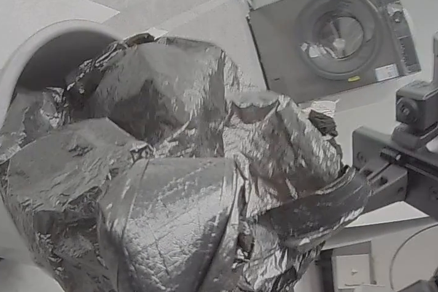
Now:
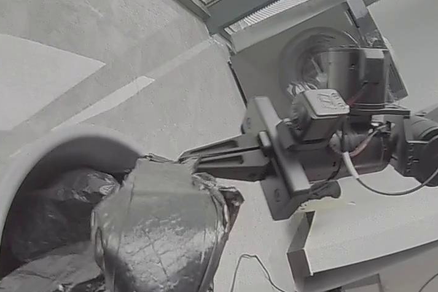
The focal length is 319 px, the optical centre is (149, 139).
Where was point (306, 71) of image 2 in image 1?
[324, 34]
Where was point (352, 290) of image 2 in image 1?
[343, 256]
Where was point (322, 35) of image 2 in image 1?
out of view
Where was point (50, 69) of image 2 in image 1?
out of view
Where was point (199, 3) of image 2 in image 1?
out of view
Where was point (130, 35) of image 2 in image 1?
out of view
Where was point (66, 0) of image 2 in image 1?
out of view
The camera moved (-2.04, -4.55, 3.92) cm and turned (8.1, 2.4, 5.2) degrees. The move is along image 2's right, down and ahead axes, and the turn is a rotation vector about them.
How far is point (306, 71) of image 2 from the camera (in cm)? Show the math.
Match in image 1: (324, 34)
Lens distortion: too large to triangulate
Depth ≈ 160.3 cm
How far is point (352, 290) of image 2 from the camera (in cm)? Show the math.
Match in image 1: (343, 256)
Lens distortion: too large to triangulate
Depth ≈ 184.4 cm
